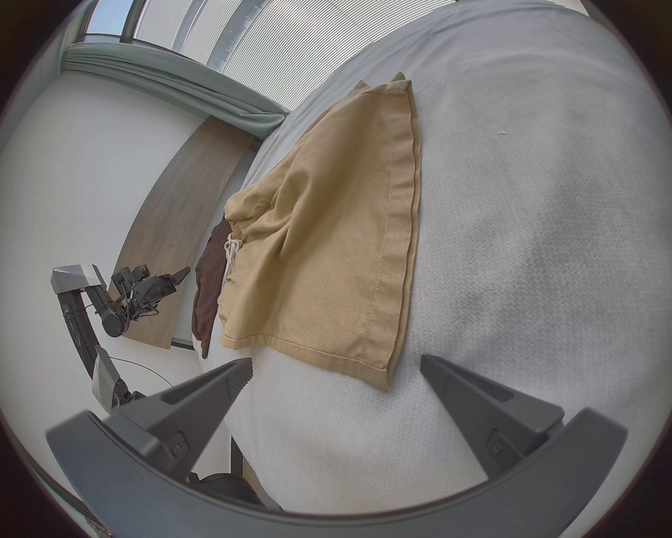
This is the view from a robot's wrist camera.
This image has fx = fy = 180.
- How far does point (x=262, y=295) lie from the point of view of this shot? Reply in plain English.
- Its depth is about 187 mm.
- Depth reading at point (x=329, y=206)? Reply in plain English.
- Estimated at 161 mm.
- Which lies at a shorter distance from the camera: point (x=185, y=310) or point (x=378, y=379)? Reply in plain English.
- It looks like point (x=378, y=379) is nearer.
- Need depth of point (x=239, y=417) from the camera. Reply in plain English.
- I'd say 184 mm.
